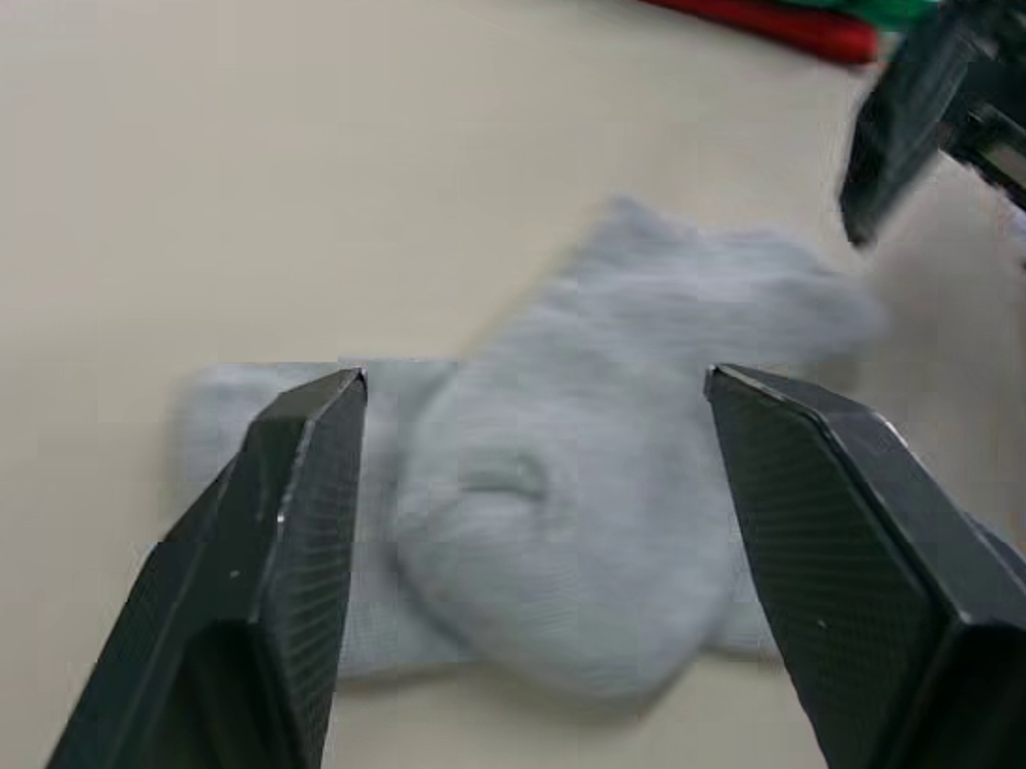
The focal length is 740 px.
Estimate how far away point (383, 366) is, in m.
0.190
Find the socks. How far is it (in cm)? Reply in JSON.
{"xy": [589, 484], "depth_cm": 17.6}
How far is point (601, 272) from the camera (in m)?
0.228
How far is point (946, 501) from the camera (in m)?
0.062
